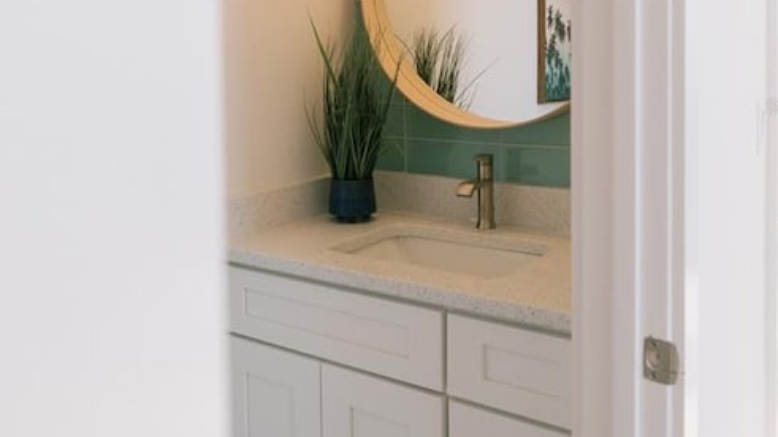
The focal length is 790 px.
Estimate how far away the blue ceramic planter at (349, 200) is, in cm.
207.4
